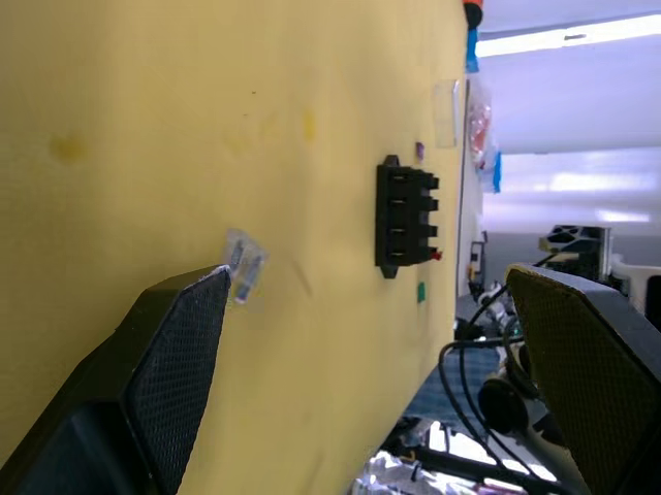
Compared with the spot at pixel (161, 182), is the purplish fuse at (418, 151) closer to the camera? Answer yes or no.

No.

